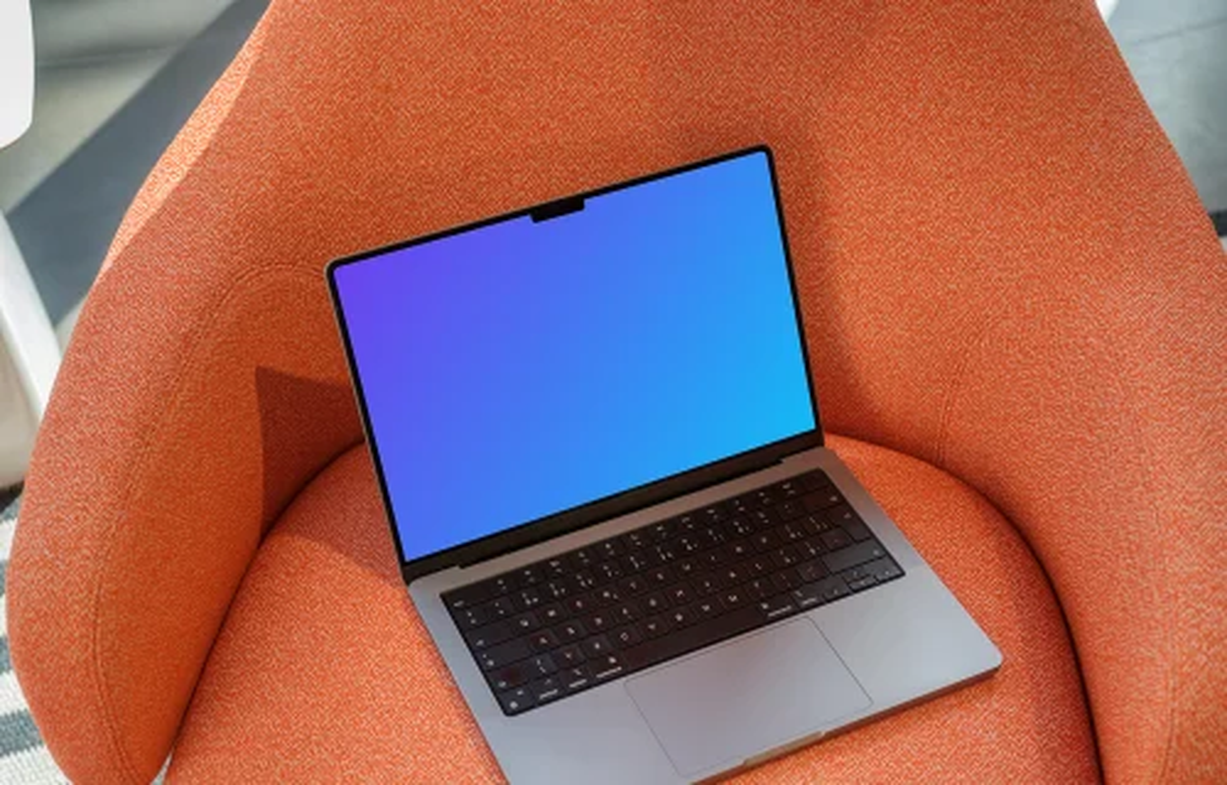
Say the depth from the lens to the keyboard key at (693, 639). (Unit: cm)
About 151.6 cm
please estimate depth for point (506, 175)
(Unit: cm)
About 162.2 cm
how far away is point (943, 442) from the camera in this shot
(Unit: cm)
About 166.5 cm
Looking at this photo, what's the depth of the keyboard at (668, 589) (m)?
About 1.546 m
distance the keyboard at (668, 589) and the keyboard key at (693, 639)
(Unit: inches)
About 1.8 in
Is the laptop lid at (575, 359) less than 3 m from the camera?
Yes
